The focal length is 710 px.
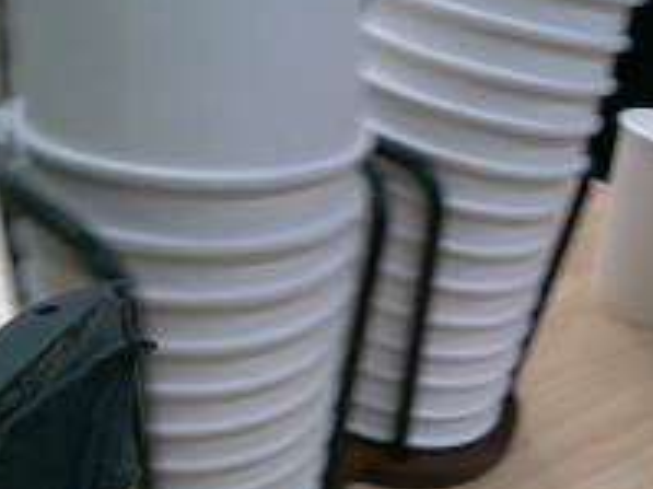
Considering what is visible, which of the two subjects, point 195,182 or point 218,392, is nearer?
point 195,182

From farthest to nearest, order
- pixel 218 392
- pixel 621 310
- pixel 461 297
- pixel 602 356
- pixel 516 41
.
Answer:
pixel 621 310, pixel 602 356, pixel 461 297, pixel 516 41, pixel 218 392

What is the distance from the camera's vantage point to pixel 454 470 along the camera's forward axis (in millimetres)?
264

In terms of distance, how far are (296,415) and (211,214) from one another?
0.235ft

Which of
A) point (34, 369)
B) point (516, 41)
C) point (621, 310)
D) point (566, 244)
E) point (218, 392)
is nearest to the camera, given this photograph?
point (34, 369)

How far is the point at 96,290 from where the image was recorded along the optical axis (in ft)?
0.303

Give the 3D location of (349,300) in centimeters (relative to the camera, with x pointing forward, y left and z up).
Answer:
(20.5, -0.7, -1.6)

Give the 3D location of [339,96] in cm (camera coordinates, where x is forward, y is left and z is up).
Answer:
(16.5, -0.3, 3.3)

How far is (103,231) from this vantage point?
15.4 centimetres

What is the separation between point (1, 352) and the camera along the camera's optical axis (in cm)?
7.6

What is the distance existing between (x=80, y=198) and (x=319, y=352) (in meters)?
0.073

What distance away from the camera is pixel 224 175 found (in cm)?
15.0

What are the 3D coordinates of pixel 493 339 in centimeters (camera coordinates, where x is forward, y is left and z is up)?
(25.3, -6.1, -3.5)

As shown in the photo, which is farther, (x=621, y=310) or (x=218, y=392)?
(x=621, y=310)

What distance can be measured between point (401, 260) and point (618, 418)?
15.9cm

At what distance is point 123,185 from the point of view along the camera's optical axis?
151 millimetres

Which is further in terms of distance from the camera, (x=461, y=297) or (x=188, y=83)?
(x=461, y=297)

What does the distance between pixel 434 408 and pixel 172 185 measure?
0.151 m

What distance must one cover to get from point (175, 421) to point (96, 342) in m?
0.096

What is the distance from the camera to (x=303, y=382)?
0.635 feet

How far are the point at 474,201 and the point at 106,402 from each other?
0.157 metres

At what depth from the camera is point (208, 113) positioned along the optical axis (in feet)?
0.483

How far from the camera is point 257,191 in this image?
0.509ft
